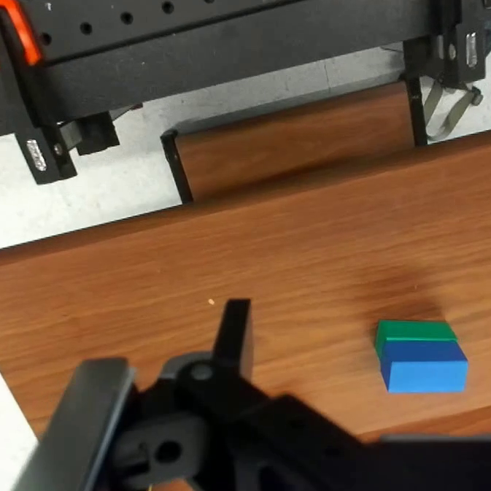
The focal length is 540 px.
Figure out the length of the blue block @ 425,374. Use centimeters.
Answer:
It measures roughly 6.7 centimeters.
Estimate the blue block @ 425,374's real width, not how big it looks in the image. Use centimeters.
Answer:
About 4.0 centimeters.
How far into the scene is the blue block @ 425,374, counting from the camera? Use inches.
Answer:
Maybe 16.6 inches.
